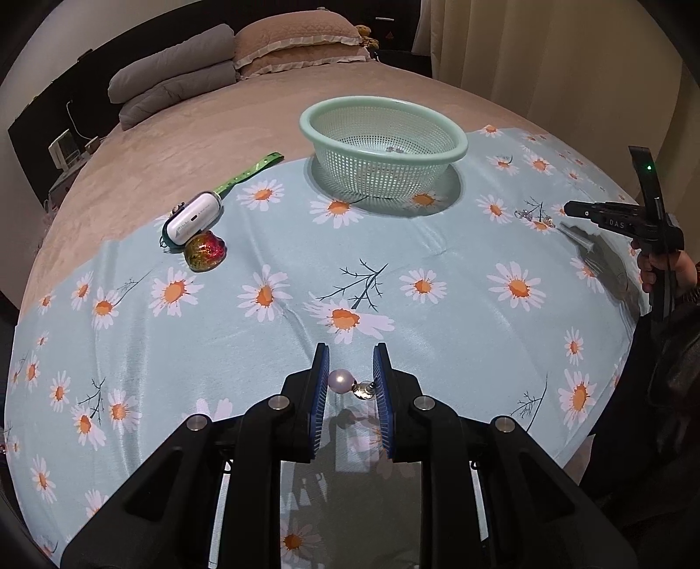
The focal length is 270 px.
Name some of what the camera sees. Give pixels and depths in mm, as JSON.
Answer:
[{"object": "tan bed", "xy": [184, 145], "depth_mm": 452}]

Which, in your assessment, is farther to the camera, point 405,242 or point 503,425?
point 405,242

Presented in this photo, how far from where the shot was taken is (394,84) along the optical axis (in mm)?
688

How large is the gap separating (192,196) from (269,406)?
0.35m

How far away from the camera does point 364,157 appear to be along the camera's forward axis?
0.772 feet

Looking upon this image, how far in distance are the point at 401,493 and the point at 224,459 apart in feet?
0.45

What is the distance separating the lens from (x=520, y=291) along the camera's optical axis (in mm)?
230

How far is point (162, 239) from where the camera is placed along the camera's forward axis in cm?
27.6

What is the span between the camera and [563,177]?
0.35m

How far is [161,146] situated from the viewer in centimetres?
48.2

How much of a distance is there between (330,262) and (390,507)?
20.9 cm

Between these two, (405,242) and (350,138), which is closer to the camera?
(405,242)

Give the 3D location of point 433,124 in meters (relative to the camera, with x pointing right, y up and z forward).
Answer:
(0.122, 0.234, 0.330)

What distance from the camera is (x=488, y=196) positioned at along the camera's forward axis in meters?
0.32

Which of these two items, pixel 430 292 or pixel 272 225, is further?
pixel 272 225

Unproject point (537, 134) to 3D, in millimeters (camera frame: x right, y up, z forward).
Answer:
(547, 435, 549)

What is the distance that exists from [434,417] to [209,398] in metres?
0.17

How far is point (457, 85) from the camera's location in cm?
122.1
